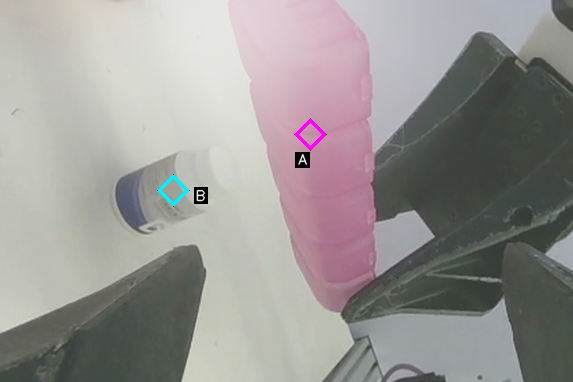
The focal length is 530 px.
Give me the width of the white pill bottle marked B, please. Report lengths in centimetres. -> 4.8 cm
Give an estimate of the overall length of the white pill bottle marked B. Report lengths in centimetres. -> 9.3 cm
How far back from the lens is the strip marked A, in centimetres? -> 14.1 cm
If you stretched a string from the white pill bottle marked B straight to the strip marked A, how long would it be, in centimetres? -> 27.5 cm
